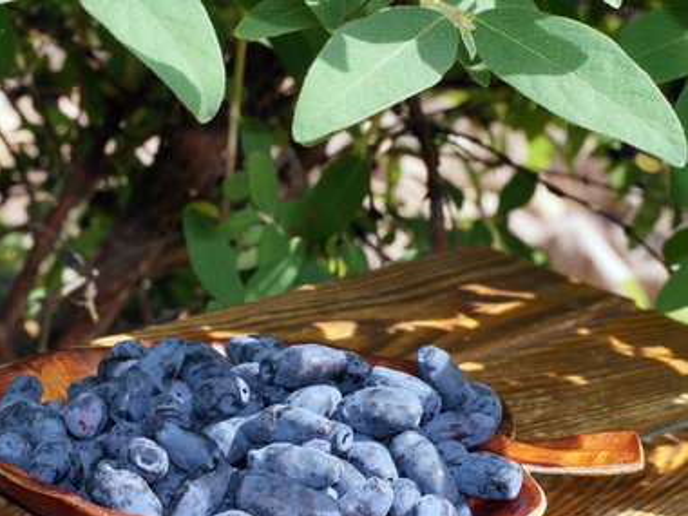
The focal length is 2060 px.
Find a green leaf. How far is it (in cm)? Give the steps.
Position in the image: (580, 78)
Edges: (477, 17), (687, 145)
Size in the image = √((687 - 477)² + (145 - 17)²) = 246 px
Physical size ≈ 5.5 cm
Distance = focal length × physical size / size in the image = 2060 × 5.5 / 246 = 46.1 cm
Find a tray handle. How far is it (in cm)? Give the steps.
Position in the image: (574, 453)
Edges: (478, 449), (643, 455)
Size in the image = √((643 - 478)² + (455 - 449)²) = 165 px
Physical size ≈ 4.2 cm
Distance = focal length × physical size / size in the image = 2060 × 4.2 / 165 = 52.4 cm
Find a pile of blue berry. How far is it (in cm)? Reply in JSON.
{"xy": [267, 440], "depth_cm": 49.3}
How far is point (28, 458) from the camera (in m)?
0.50
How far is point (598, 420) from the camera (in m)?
0.58
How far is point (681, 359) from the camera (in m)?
0.63
